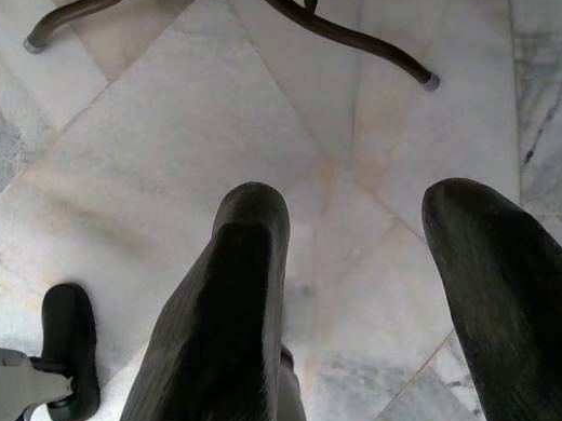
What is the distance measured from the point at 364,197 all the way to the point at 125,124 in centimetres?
38.0

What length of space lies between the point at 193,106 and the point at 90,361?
395mm

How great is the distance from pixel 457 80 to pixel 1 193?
0.720 meters

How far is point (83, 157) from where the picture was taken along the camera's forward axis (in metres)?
0.667

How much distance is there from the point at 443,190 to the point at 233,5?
66.7 centimetres

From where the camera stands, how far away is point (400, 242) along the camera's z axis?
64.3 centimetres

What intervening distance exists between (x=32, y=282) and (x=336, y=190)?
47.0cm

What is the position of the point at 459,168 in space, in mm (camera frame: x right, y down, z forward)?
(273, -63, 649)

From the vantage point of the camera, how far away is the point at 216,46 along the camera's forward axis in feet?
2.196

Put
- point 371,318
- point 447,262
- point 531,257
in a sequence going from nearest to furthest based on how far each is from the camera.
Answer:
point 531,257, point 447,262, point 371,318

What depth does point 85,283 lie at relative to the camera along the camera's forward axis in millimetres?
654

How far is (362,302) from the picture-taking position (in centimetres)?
64.1

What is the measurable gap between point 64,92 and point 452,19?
0.620 m

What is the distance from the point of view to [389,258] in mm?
642

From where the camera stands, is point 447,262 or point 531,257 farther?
point 447,262

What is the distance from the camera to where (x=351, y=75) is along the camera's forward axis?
66.0 cm

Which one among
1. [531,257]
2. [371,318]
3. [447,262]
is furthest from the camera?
[371,318]

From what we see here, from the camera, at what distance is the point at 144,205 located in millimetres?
658

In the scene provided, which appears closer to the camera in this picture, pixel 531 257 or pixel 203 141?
pixel 531 257

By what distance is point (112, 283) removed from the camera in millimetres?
652

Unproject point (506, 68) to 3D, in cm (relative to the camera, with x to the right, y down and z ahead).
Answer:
(35.5, -22.3, 65.9)

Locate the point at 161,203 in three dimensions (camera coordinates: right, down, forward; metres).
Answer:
(-0.178, -0.011, 0.658)

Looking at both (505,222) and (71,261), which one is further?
(71,261)
